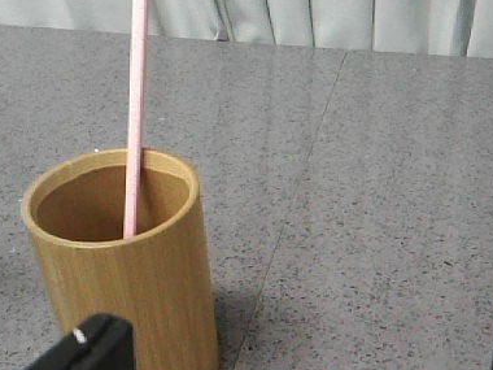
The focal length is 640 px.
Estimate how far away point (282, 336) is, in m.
0.398
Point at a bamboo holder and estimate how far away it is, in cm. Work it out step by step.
Position in the image: (148, 278)
Edges: (55, 312), (207, 262)
Size in pixels = √((207 − 55)² + (312 − 262)²) = 160 px
True size ≈ 7.4 cm
Distance from the camera = focal length × true size ÷ size in pixels = 640 × 7.4 ÷ 160 = 29.6 cm
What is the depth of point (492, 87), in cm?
67.0
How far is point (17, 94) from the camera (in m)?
0.678
